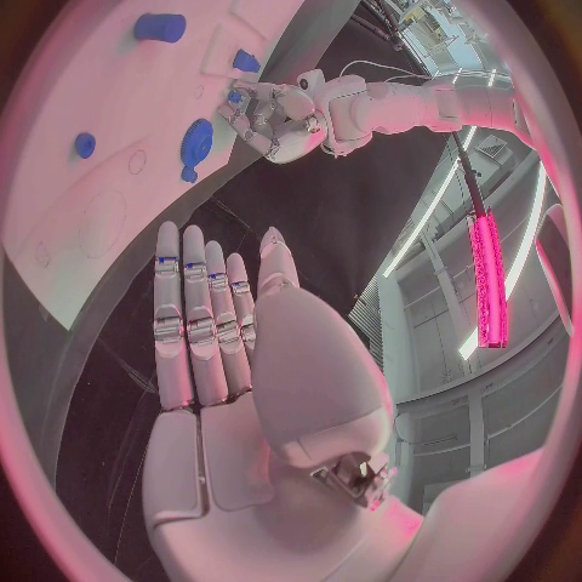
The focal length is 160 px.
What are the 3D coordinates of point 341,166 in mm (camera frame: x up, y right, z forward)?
(570, 323, 809)

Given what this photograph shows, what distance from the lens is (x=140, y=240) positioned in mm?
185

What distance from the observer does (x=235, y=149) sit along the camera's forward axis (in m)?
0.35

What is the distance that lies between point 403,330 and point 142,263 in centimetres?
273.3

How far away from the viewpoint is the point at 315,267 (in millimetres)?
1161

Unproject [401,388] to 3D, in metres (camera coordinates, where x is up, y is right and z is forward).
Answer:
(-0.936, 1.393, 1.531)

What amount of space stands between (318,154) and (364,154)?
27.4 cm

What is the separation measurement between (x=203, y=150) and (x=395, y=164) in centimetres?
108.4

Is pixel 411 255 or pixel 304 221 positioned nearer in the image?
pixel 304 221

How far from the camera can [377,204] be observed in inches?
35.51

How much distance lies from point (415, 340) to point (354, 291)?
1890mm

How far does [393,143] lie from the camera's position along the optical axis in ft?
2.28

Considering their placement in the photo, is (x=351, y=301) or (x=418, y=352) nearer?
(x=351, y=301)

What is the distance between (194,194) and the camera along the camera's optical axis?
29.0 cm

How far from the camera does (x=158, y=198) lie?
0.18 m

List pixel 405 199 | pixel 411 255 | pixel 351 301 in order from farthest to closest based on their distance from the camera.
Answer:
pixel 411 255 > pixel 351 301 > pixel 405 199

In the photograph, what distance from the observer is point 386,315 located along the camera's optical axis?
72.02 inches

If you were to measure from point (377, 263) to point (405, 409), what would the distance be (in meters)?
1.35

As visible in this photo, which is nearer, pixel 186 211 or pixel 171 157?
pixel 171 157

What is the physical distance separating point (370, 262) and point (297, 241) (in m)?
0.56

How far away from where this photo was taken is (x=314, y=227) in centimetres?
101.6

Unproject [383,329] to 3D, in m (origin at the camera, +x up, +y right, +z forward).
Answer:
(-0.358, 1.142, 1.682)

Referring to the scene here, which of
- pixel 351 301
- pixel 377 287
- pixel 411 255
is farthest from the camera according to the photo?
pixel 411 255
